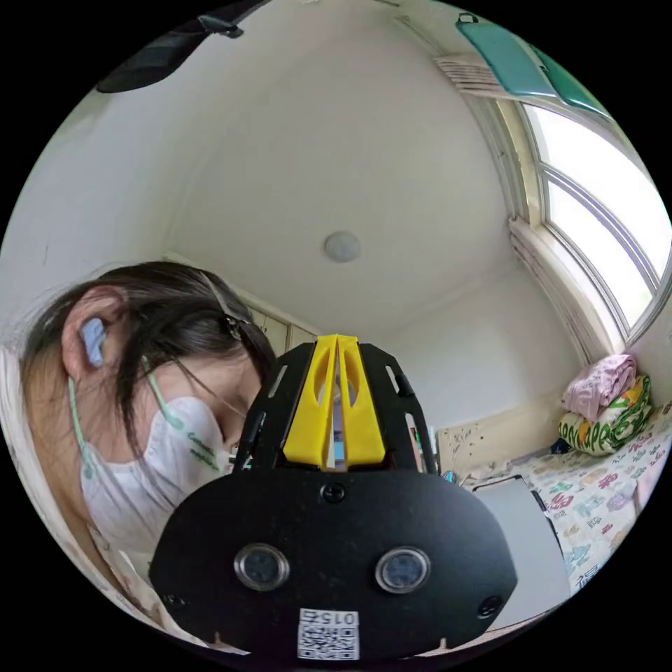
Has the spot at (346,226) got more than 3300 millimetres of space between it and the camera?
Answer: no
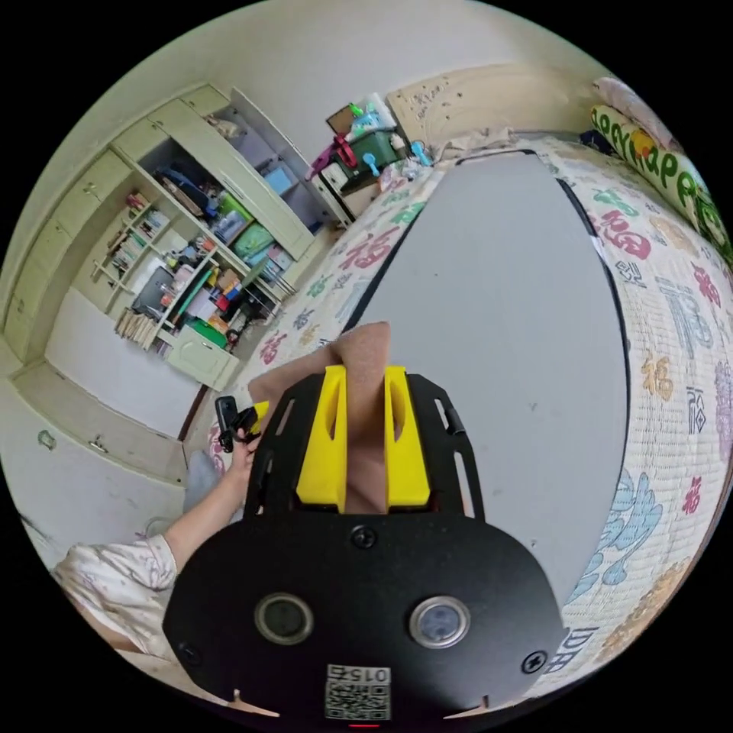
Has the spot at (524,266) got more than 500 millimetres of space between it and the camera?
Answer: no
